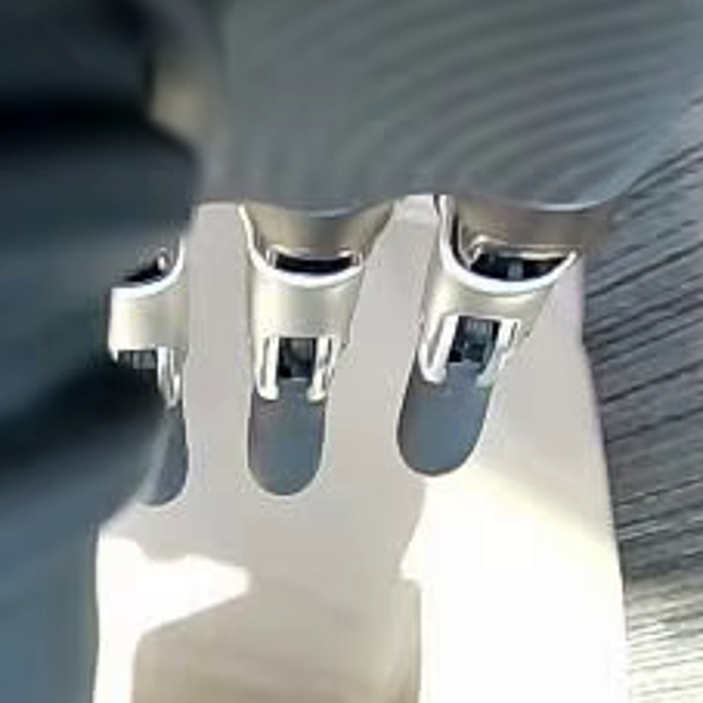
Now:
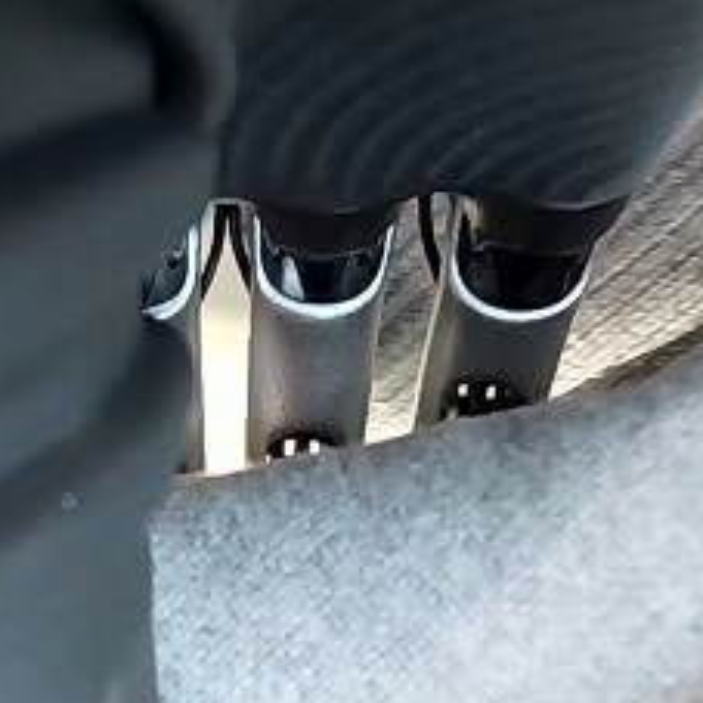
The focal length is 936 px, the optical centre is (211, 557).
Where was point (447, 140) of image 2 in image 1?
on the gripper
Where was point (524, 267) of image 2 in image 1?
on the gripper
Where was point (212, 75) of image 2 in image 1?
on the gripper
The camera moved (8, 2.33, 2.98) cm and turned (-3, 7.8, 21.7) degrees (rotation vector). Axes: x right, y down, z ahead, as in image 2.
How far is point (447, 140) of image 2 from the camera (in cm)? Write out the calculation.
In image 1: it moves with the camera, so can't triangulate
Estimated depth ≈ 8.4 cm
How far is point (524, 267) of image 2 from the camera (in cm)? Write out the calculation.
In image 1: it moves with the camera, so can't triangulate
Estimated depth ≈ 13.2 cm
